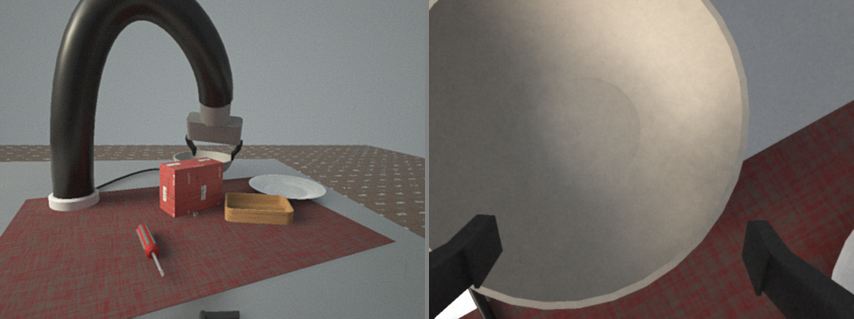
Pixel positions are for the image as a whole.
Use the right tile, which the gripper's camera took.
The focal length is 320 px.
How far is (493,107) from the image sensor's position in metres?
0.192

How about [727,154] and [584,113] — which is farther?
[584,113]

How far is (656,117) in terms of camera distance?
190 mm

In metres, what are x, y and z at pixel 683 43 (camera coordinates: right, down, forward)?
(0.022, -0.061, 0.169)

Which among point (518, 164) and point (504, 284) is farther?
point (518, 164)

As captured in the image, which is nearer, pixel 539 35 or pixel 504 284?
pixel 504 284

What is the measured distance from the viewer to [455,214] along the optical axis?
0.165 meters

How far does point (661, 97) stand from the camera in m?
0.188

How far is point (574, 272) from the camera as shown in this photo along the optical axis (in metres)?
0.156

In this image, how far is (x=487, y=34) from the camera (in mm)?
180

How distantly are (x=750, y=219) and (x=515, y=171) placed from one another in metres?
0.141

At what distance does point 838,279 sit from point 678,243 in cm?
8.6

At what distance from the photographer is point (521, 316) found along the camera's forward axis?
0.190 meters

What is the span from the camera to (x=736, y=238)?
18.4 cm

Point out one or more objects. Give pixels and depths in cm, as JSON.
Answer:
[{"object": "bowl", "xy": [583, 139], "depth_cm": 19.3}]

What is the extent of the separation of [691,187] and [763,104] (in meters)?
0.073

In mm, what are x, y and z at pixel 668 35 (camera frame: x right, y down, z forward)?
(15, -66, 173)
